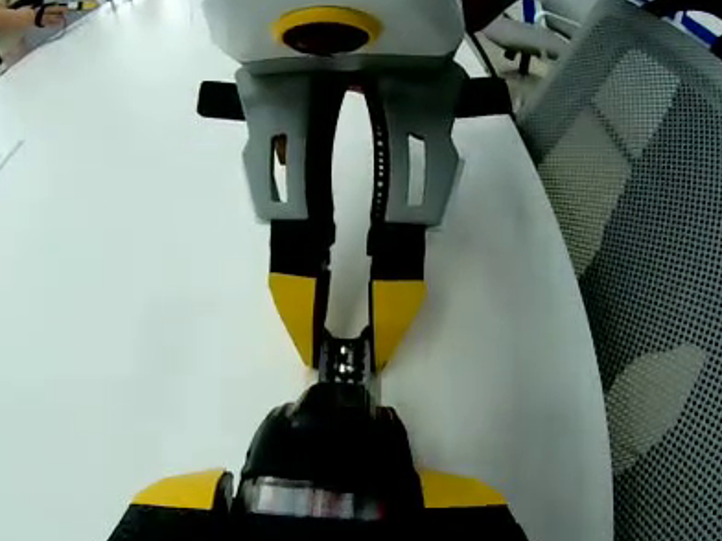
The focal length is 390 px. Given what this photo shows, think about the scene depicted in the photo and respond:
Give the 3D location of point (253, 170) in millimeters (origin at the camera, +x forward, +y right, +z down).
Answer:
(155, -44, -42)

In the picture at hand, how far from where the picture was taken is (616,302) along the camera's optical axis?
0.711ft

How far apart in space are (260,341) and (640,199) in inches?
9.97

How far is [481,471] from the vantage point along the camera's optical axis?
0.16 meters

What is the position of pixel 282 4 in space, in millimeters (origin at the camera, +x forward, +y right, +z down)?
(79, -18, -67)

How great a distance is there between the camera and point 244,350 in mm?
191

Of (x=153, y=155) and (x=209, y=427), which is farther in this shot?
(x=153, y=155)

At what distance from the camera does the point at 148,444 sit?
15.7cm

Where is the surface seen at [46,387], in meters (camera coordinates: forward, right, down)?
(0.169, -0.186, 0.068)

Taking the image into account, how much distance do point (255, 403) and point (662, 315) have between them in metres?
0.23

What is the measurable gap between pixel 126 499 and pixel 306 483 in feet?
0.44

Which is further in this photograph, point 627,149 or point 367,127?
point 367,127

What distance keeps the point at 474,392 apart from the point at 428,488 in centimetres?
9.8

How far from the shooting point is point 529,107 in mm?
294

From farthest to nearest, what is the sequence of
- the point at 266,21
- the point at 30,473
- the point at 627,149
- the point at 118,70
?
1. the point at 118,70
2. the point at 627,149
3. the point at 30,473
4. the point at 266,21

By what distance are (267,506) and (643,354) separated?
0.22m

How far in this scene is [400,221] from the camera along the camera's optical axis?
15.2 centimetres

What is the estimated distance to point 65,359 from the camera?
18.1cm

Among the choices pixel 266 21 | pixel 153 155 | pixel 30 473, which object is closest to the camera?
pixel 266 21

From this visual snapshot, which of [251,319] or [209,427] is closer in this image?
[209,427]

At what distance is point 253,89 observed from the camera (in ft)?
0.46

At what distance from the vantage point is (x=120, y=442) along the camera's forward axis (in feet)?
0.51

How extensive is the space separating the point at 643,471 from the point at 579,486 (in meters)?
0.05
